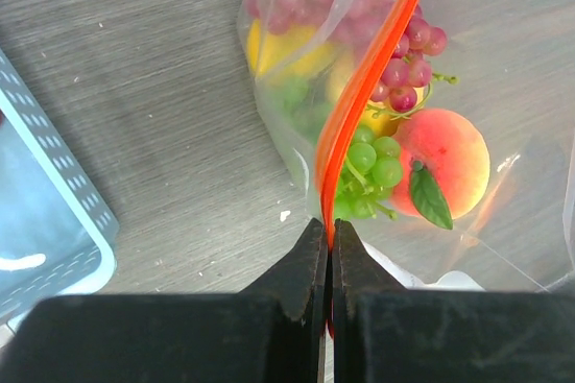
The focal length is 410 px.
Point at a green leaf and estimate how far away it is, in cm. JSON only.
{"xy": [430, 202], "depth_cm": 25.5}
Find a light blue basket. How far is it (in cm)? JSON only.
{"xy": [54, 214], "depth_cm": 29.3}
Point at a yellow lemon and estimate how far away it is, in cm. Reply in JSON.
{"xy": [267, 49], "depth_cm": 27.9}
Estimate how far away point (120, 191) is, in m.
0.306
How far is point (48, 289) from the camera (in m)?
0.242
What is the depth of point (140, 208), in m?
0.312
